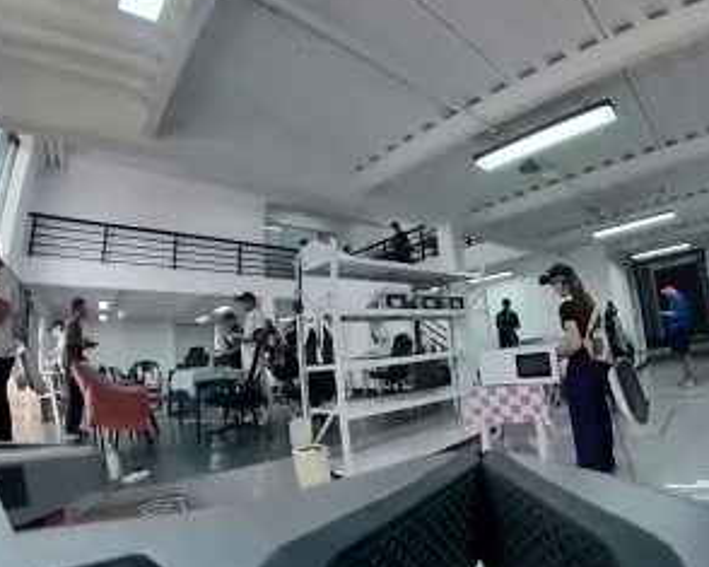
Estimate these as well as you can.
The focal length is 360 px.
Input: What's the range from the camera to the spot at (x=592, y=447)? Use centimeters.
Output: 188.4 cm or so.
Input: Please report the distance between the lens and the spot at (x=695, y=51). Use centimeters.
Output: It's about 150.1 cm away.
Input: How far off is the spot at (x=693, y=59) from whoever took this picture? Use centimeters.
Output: It's roughly 156.6 cm from the lens.
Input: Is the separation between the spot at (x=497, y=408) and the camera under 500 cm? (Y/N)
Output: Y
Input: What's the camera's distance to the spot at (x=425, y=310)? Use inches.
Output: It's 132.8 in away.
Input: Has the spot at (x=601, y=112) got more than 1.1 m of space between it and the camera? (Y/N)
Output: Y
